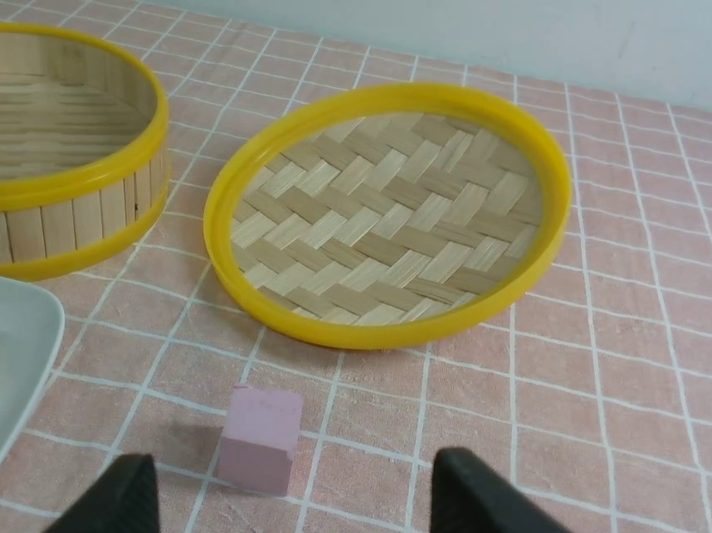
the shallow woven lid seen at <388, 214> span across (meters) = 0.192
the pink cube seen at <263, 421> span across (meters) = 0.034
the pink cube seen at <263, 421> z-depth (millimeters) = 345
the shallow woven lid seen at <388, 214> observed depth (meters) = 0.492
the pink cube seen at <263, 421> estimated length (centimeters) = 4.8
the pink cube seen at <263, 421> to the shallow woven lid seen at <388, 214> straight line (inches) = 8.0
